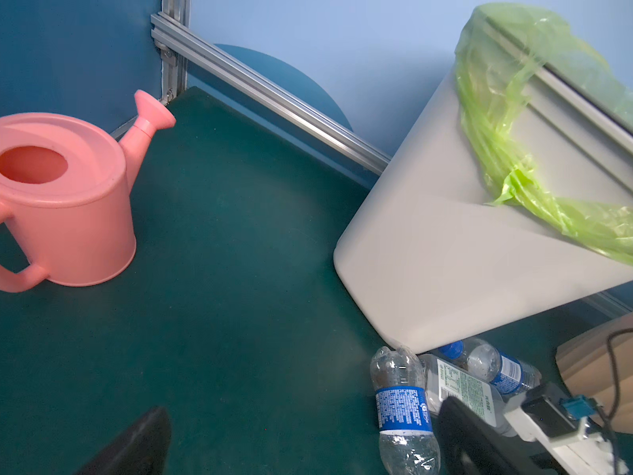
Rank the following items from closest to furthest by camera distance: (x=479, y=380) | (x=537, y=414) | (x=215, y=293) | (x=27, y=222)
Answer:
(x=27, y=222) < (x=537, y=414) < (x=215, y=293) < (x=479, y=380)

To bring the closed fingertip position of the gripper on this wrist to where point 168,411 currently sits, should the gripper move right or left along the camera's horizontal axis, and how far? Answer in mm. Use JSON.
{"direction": "left", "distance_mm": 130}

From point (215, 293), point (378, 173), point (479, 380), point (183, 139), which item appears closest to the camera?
point (215, 293)

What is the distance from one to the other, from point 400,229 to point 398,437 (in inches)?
8.13

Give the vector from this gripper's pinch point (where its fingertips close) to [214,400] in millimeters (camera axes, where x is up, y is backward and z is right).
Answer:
(-92, -157, -95)

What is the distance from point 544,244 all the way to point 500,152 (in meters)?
0.073

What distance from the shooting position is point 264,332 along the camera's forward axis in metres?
0.310

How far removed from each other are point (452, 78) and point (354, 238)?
0.187 m

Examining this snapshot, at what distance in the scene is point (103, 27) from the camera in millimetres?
347

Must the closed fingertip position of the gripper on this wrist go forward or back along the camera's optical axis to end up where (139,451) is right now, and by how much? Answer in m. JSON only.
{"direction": "back", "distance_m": 0.023}

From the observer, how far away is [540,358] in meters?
0.545

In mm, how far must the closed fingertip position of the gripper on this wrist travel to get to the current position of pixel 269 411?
211

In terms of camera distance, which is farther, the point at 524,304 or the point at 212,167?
the point at 212,167

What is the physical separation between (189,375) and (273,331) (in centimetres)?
10.1

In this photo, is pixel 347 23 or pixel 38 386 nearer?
pixel 38 386

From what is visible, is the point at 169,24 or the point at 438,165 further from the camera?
the point at 169,24

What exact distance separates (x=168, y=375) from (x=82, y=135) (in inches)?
8.27

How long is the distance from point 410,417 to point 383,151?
0.422 meters

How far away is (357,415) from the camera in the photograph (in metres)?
0.304

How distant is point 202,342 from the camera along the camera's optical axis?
10.69 inches

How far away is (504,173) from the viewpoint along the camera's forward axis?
21.6cm

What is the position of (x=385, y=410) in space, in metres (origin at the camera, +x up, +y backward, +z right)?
(-0.183, -0.293, 0.078)

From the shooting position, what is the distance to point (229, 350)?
0.917ft

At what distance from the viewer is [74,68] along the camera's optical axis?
0.326 metres

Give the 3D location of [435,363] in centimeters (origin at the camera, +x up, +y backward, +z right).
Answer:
(-15.7, -35.1, 15.6)

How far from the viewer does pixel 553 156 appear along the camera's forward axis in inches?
7.84

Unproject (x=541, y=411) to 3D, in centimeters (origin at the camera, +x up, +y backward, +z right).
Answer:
(-13.8, -22.9, 19.2)
